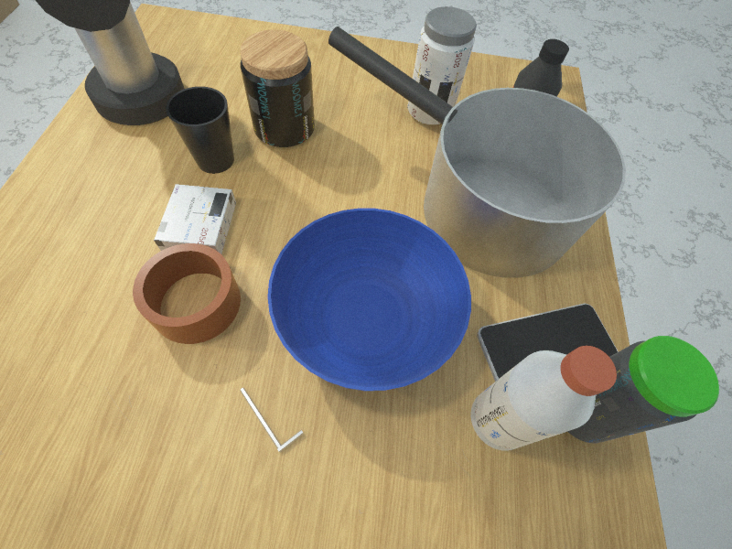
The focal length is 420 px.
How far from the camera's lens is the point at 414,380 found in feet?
1.19

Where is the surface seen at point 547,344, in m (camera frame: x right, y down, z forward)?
(0.198, 0.076, 0.453)

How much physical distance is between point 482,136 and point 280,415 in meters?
0.43

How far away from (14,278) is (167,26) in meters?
0.49

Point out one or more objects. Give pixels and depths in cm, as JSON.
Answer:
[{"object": "jar", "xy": [651, 390], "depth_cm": 30.0}, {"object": "cup", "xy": [206, 136], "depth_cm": 48.9}, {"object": "pot", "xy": [508, 168], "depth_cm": 58.5}, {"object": "hex key", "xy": [267, 426], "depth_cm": 39.7}]

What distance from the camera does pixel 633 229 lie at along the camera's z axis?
1.63 meters

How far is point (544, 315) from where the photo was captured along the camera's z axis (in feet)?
1.54

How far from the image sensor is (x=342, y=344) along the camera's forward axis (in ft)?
1.45

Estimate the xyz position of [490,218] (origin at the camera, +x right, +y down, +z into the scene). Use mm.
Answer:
(126, -57, 419)

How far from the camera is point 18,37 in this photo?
196.8 centimetres

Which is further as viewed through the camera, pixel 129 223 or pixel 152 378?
pixel 129 223

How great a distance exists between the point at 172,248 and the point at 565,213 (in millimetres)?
484

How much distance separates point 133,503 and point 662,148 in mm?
2289

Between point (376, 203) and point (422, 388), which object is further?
point (376, 203)

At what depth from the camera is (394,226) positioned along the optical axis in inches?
18.16

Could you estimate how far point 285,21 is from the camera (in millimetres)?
2169

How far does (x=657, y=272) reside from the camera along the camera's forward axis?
60.59 inches

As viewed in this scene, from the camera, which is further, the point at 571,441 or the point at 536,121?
the point at 536,121
